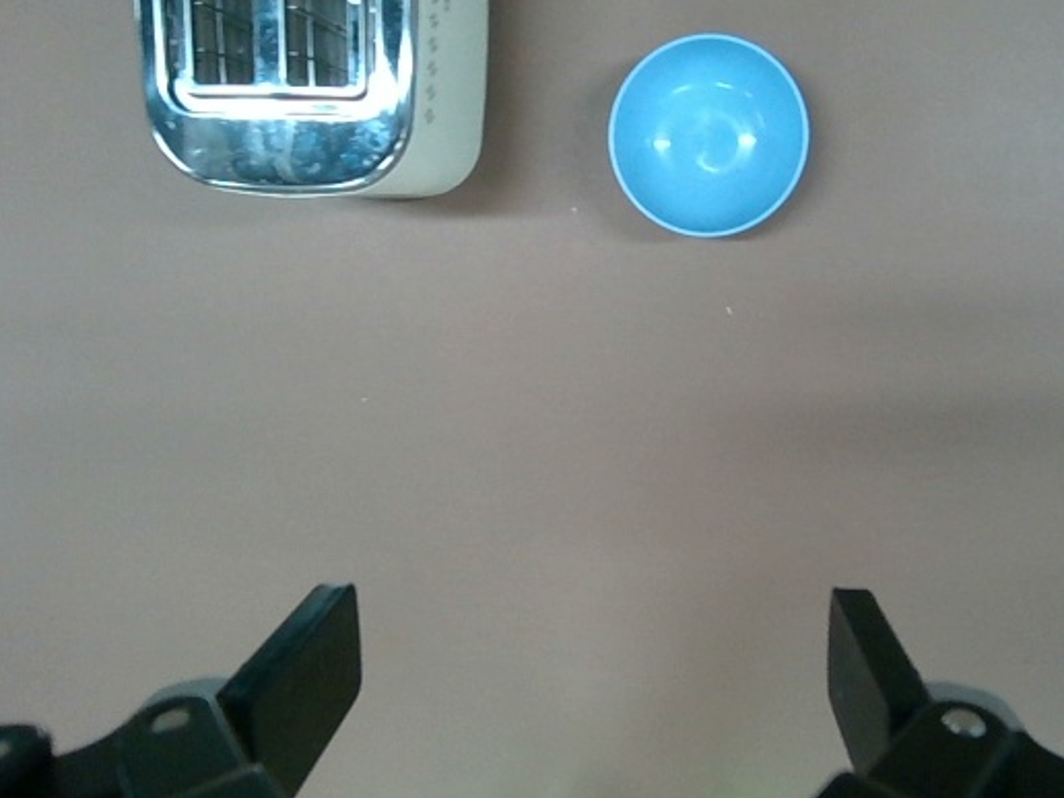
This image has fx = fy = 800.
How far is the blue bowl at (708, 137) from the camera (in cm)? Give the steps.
Physical size: about 13.8 cm
Edge pixels: (709, 34), (709, 236)
Apparent size = 236 - 34 = 202 px
Depth = focal length * physical size / apparent size = 800 * 13.8 / 202 = 54.7 cm
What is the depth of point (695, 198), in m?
0.58
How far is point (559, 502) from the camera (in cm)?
64.9
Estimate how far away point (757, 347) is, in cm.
62.1
